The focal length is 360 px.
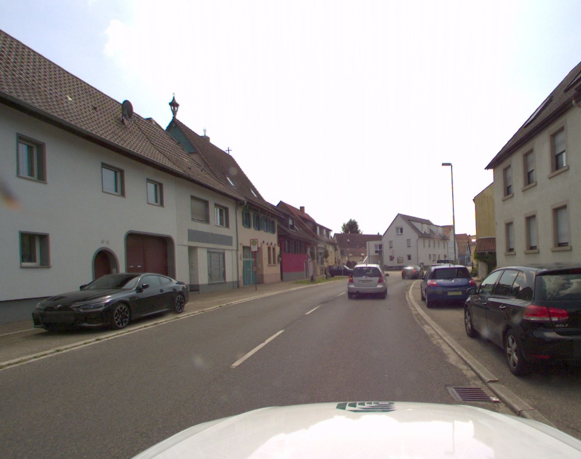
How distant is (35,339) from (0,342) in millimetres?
572

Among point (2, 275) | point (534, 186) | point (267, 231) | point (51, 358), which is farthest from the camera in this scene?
point (267, 231)

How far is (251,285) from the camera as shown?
2770cm

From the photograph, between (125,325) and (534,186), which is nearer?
(125,325)

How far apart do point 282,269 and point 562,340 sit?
31161 mm

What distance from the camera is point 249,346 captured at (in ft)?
22.9

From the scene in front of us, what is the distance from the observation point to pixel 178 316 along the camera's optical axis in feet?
38.7

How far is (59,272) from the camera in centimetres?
1301

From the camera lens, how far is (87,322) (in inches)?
366

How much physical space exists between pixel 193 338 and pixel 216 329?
0.94 m

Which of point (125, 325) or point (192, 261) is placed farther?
point (192, 261)

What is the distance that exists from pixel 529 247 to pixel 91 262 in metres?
17.9

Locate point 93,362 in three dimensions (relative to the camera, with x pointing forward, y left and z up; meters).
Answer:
(6.68, 3.28, -2.28)

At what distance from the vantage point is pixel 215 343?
297 inches

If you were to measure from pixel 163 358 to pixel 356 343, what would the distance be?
346 centimetres

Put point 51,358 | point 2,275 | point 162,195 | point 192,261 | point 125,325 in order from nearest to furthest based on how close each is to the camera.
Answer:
point 51,358 < point 125,325 < point 2,275 < point 162,195 < point 192,261

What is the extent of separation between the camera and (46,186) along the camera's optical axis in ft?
42.5

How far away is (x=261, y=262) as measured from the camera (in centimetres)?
2991

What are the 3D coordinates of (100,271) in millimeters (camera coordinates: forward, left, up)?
(15043, 6931, -1669)

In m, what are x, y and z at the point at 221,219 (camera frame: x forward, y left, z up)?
(24.70, 4.22, 0.54)

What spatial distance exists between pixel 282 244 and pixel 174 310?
22.6m

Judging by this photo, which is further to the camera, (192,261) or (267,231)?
(267,231)

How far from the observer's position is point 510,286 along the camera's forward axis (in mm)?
4651
